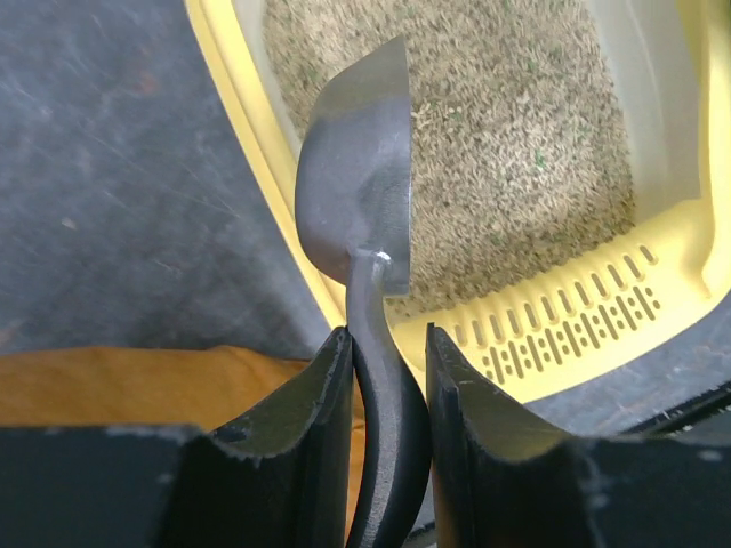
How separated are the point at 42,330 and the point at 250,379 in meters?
0.198

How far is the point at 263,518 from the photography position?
0.176 feet

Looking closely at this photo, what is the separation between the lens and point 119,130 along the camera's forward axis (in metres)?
0.393

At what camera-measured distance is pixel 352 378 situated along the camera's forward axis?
11.7 cm

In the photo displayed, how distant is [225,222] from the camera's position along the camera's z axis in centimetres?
40.2

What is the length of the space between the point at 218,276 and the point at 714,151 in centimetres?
35.6

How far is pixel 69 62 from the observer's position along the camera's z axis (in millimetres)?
386

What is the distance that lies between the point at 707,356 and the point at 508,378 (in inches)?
8.68

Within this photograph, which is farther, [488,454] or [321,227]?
[321,227]

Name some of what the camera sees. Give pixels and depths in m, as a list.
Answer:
- grey scoop (358,184): 0.154 m

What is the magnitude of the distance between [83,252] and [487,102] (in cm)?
33.9

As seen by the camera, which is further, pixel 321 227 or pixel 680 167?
pixel 680 167

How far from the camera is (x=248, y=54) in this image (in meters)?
0.245

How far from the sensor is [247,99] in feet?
0.819

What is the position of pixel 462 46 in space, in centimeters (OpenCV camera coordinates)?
(7.1, -16.8, 35.8)

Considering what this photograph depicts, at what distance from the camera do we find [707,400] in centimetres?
41.3

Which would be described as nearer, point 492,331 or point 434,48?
point 492,331

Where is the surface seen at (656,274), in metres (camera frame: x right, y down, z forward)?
(0.187, 0.000, 0.304)
